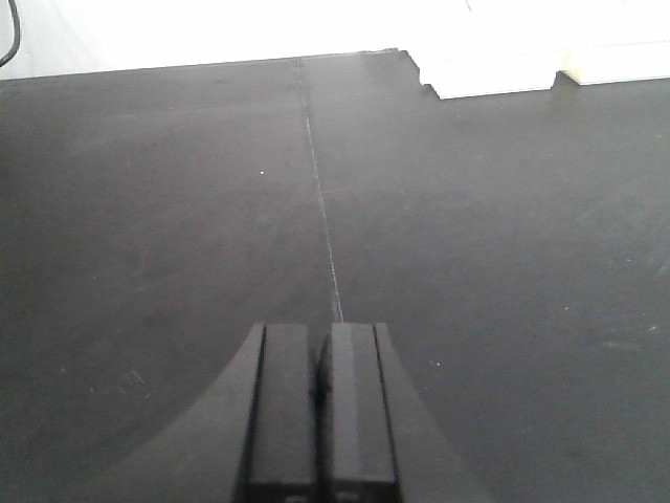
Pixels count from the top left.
How far is pixel (x=273, y=136) from me, looking through this camera? Tell me briefly.

Somewhere near 545 mm.

Is pixel (x=351, y=238) nearer the camera than pixel (x=628, y=333) is?

No

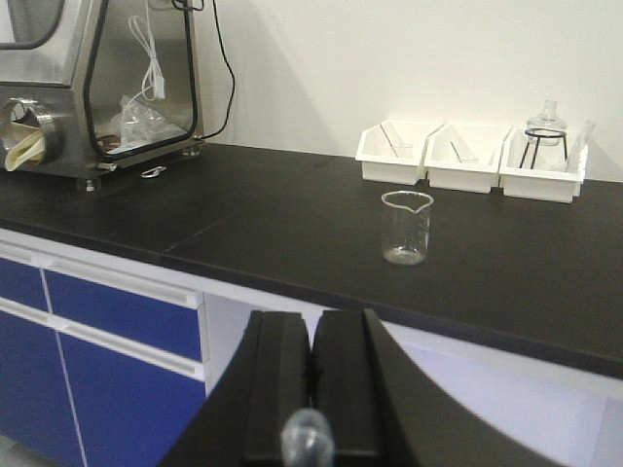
How far is pixel (x=440, y=72) from me, looking through this camera? Tell me briefly.

Somewhere near 1214 mm.

Is pixel (x=512, y=292) nearer the camera than pixel (x=553, y=98) is?

Yes

